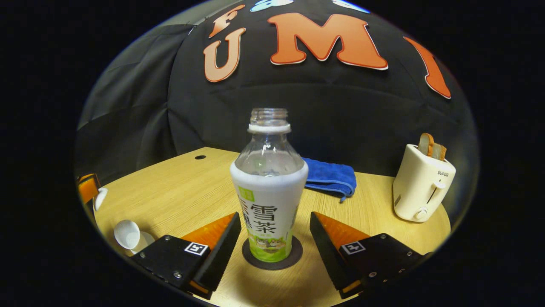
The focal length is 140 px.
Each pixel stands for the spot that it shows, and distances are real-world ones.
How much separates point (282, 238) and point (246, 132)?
16.97 inches

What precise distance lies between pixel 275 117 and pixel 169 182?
41.5cm

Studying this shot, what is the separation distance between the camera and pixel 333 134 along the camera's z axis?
0.340 m

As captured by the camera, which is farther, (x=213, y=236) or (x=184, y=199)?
(x=184, y=199)

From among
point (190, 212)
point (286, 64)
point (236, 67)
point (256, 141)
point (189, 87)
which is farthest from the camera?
point (189, 87)

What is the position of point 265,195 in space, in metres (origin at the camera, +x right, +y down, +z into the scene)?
(-0.004, 0.024, 0.073)

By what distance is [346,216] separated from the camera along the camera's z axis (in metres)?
0.210

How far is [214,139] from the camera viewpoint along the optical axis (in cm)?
57.5

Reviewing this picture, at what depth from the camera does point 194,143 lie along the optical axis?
646 mm

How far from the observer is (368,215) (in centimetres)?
20.0

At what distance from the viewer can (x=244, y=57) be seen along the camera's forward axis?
13.53 inches

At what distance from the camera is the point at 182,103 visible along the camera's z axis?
0.578 m

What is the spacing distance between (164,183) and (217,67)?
0.534 metres

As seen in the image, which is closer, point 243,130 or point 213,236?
point 213,236

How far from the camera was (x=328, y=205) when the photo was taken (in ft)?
0.814

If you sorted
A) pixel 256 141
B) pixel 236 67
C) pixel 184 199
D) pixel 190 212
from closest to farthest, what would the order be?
pixel 256 141, pixel 190 212, pixel 184 199, pixel 236 67

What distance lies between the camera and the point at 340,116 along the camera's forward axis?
30.7cm

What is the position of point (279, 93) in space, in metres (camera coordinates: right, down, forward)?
(0.019, -0.210, 0.357)

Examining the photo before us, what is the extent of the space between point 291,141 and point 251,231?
0.344m

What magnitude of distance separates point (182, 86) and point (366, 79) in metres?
0.833

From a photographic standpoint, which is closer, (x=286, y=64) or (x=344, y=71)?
(x=344, y=71)

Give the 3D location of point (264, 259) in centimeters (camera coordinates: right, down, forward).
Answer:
(-1.1, 13.8, 11.9)

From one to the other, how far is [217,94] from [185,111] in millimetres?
291
